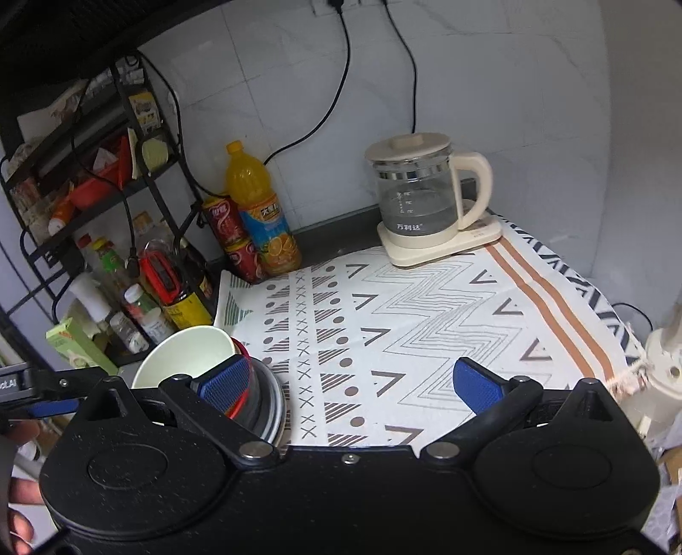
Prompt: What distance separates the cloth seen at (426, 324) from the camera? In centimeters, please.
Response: approx. 45.3 centimeters

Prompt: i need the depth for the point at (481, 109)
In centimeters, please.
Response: approx. 59.5 centimeters

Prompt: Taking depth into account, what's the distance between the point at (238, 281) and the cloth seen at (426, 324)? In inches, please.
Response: approx. 14.8 inches

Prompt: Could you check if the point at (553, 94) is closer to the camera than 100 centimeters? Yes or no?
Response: yes

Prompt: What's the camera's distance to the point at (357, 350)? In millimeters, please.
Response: approx. 446 millimeters

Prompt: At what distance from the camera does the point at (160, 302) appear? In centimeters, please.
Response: approx. 54.6 centimeters

